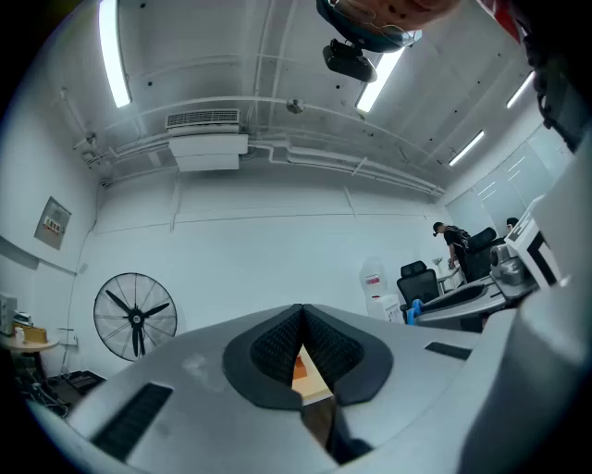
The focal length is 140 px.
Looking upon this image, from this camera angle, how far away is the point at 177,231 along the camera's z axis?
52.35 inches

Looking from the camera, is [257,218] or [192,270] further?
[257,218]

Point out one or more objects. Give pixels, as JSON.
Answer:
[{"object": "container", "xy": [299, 367]}]

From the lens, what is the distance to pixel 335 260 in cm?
172.5

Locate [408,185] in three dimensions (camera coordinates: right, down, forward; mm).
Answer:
(2541, -1199, 2672)

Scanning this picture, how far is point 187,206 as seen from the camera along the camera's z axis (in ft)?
4.903

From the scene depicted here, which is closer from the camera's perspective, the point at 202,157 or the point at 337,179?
the point at 202,157

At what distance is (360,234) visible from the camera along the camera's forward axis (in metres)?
2.029

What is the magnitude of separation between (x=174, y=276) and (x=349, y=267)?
203.3 cm

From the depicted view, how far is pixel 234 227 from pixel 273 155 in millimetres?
1107

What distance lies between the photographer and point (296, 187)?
2.100 m

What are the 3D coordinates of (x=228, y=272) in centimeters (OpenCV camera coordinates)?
(-73.7, 36.9, 132.9)

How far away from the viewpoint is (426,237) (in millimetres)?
2639

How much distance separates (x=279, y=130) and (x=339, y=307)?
7.997 feet

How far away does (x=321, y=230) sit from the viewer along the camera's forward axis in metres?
1.865

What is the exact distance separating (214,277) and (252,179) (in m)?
1.464

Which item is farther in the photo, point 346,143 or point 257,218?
point 346,143

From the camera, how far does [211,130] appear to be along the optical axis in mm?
1199
